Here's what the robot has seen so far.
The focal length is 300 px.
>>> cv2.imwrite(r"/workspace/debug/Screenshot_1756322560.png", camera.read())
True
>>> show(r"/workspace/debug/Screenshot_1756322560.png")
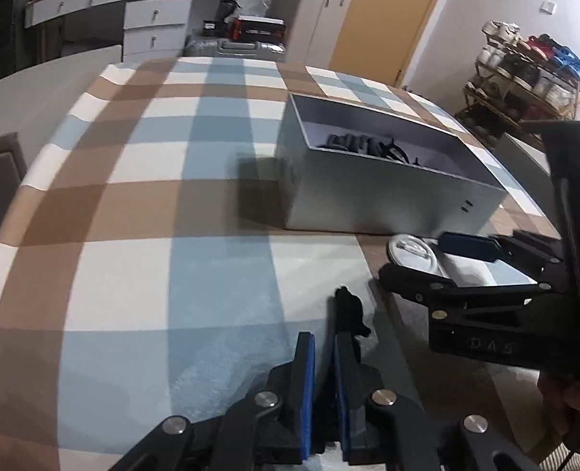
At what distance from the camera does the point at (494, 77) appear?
Roughly 128.4 cm.
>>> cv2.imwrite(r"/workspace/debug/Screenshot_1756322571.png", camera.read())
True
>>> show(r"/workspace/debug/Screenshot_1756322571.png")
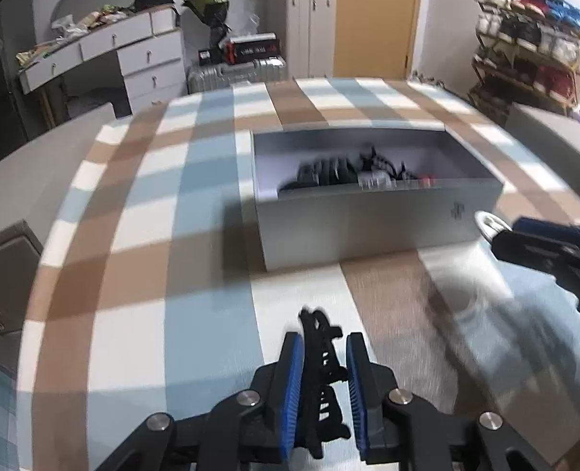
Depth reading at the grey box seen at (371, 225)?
Roughly 18.9 cm.
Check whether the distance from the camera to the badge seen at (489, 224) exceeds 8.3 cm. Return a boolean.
True
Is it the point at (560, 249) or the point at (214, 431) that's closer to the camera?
The point at (214, 431).
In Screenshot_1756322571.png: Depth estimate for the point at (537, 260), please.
Roughly 11.2 cm.
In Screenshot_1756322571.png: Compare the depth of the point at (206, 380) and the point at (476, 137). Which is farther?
The point at (476, 137).
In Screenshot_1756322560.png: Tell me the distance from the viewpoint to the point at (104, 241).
Roughly 16.6 cm.
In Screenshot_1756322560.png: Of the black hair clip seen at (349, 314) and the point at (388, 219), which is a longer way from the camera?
The point at (388, 219).
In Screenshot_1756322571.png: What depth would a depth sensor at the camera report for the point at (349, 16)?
Roughly 171.6 cm.
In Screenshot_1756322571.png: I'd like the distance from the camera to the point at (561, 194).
Roughly 28.4 cm.
